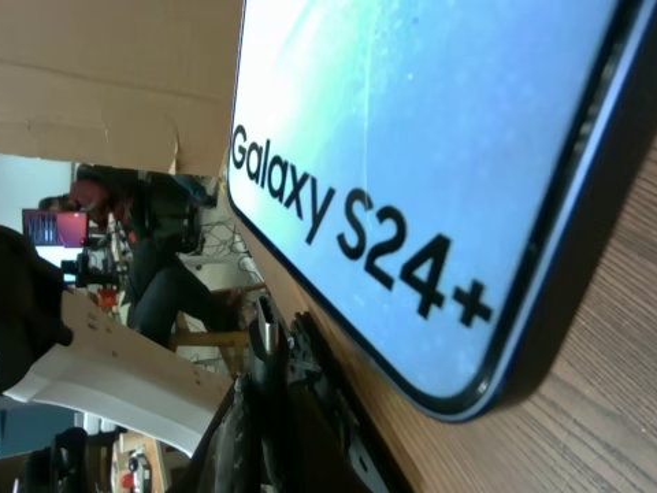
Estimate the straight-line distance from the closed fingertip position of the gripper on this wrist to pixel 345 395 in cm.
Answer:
41.0

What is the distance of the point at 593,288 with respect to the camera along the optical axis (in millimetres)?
291

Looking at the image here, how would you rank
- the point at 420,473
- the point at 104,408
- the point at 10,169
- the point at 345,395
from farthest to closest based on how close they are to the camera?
the point at 10,169 → the point at 345,395 → the point at 420,473 → the point at 104,408

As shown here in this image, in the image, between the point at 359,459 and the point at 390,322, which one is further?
the point at 359,459

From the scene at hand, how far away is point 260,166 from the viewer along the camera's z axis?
0.250 feet

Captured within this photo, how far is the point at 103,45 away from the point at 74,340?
601mm

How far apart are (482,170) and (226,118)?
31.81 inches

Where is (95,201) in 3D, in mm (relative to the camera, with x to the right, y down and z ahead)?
(-1869, -357, 3379)

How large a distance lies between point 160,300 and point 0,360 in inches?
75.49

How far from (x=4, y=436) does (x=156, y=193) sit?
2.58 m

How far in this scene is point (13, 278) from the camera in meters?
0.22

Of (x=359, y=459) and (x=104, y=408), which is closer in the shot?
(x=104, y=408)

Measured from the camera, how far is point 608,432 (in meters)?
0.28

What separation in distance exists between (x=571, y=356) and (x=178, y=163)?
701mm

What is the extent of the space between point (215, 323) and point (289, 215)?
7.466 ft

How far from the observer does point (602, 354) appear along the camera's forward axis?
0.937 feet

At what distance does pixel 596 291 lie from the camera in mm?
289

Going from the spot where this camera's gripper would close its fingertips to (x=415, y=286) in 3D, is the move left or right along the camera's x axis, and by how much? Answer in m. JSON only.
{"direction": "right", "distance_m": 0.018}

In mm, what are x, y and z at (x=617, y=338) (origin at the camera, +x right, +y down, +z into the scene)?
(170, 54, 279)

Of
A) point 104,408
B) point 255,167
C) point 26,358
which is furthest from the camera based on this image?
point 104,408

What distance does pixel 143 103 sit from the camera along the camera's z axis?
28.71 inches

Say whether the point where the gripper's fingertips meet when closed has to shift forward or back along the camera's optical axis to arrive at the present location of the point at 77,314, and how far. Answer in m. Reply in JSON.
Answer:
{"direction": "forward", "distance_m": 0.165}

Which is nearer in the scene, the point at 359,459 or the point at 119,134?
the point at 359,459

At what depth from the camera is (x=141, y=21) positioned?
66.8cm

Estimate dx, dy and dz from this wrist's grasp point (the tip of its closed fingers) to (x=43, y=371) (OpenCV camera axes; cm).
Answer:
(-15.4, 3.8, 14.4)

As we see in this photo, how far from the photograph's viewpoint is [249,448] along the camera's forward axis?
0.07 meters

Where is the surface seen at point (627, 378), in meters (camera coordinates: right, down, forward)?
(0.172, 0.076, 0.274)
